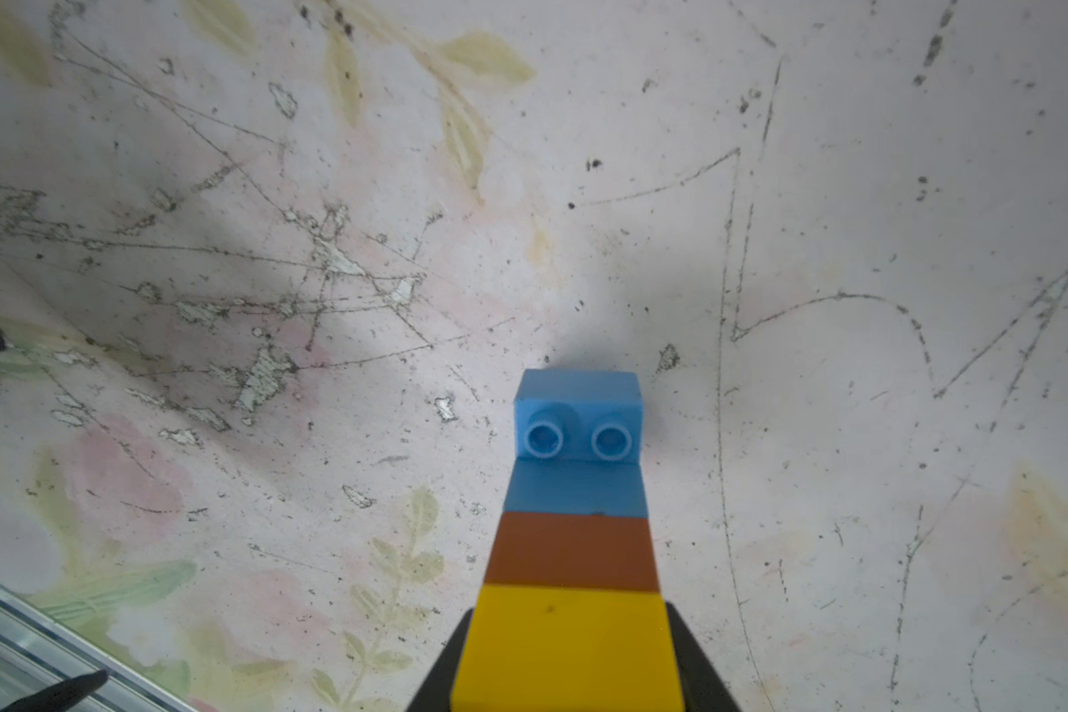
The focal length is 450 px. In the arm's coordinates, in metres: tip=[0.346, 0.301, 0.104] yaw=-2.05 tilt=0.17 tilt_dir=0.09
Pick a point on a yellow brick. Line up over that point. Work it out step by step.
Yellow brick: at (570, 651)
Spot straight below the gripper: (587, 440)
Error right in the image: about 0.003 m
Error up in the image: about 0.017 m, after correcting for the viewing angle (in raw pixels, the point is below the landing spot)
Image right, in the arm's axes = (cos(yaw), sin(yaw)) = (cos(-2.05), sin(-2.05)) = (-0.461, -0.887)
Image up, in the arm's axes = (-sin(yaw), cos(yaw)) = (0.887, -0.461)
Move = error right * image right + error up * image up = 0.003 * (-0.461, -0.887) + 0.017 * (0.887, -0.461) = (0.014, -0.010) m
New position = tip + move = (0.346, 0.301) + (0.014, -0.010) = (0.360, 0.291) m
Distance to move = sqrt(0.014^2 + (-0.010)^2) = 0.017 m
Already lined up (within 0.02 m)? 0.017 < 0.02, so yes
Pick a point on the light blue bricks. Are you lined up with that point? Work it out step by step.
Light blue bricks: at (578, 430)
Spot straight below the gripper: (587, 440)
Error right in the image: about 0.000 m
Error up in the image: about 0.032 m
Image right, in the arm's axes = (cos(yaw), sin(yaw)) = (cos(-2.05), sin(-2.05)) = (-0.461, -0.887)
Image up, in the arm's axes = (-sin(yaw), cos(yaw)) = (0.887, -0.461)
Move = error right * image right + error up * image up = 0.000 * (-0.461, -0.887) + 0.032 * (0.887, -0.461) = (0.028, -0.015) m
New position = tip + move = (0.346, 0.301) + (0.028, -0.015) = (0.374, 0.286) m
Distance to move = sqrt(0.028^2 + (-0.015)^2) = 0.032 m
Lined up (within 0.02 m)? 0.032 >= 0.02, so no
